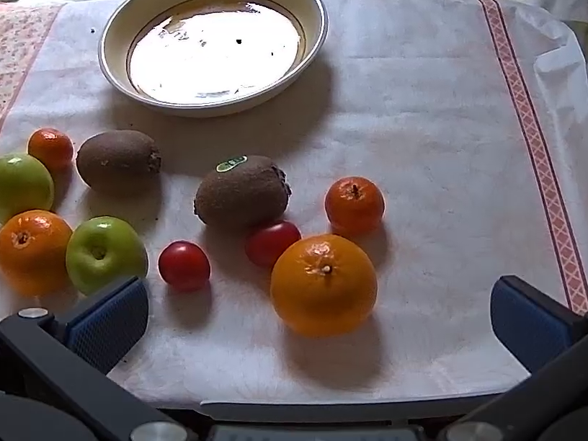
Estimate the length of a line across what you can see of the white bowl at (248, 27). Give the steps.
Real size: about 19.9 cm
Opposite edges: (100, 60), (326, 19)
Size in pixels = sqrt((326 - 100)^2 + (60 - 19)^2) = 230 px
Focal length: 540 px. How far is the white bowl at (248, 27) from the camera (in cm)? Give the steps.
Depth = focal length * real size / size in pixels = 540 * 19.9 / 230 = 46.7 cm
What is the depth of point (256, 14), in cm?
50.2
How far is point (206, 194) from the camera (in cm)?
34.9
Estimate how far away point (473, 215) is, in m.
0.370
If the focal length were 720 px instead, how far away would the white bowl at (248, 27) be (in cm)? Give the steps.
Depth = focal length * real size / size in pixels = 720 * 19.9 / 230 = 62.3 cm
